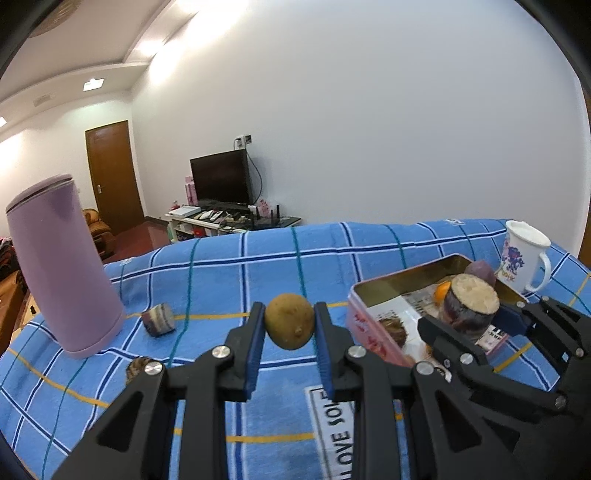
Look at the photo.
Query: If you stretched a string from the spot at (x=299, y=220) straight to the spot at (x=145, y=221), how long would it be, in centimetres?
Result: Somewhere around 362.5 cm.
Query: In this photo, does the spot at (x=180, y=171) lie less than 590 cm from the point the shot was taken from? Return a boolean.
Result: true
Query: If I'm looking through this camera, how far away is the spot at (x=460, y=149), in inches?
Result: 32.1 in from the camera.
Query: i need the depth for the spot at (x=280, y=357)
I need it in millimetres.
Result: I'd estimate 210 mm.
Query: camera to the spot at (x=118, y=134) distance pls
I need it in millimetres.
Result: Roughly 2829 mm.
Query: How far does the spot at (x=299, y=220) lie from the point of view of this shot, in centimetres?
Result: Estimated at 162.5 cm.
